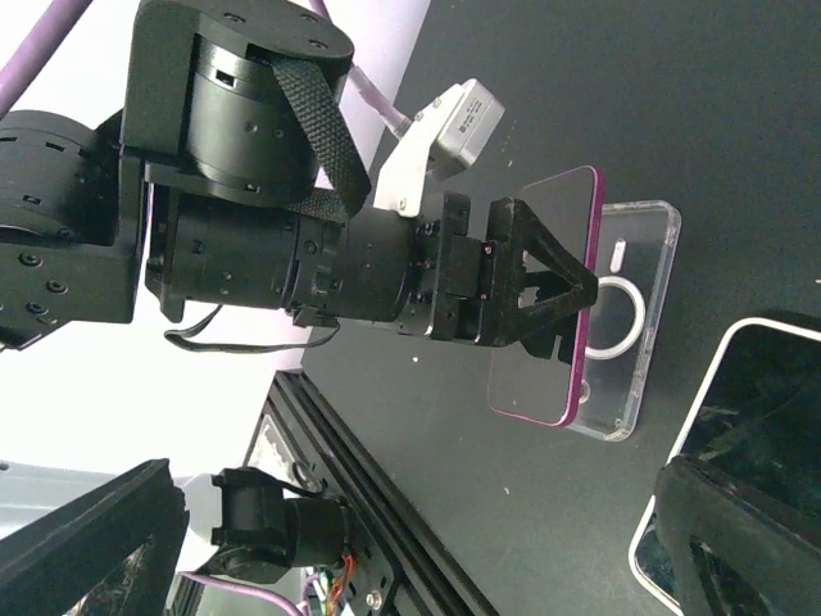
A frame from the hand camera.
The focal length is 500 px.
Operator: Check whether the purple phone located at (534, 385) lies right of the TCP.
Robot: Yep
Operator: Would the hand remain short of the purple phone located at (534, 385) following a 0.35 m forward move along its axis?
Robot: Nope
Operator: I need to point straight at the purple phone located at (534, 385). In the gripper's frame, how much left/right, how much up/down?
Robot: 0.068 m right and 0.094 m down
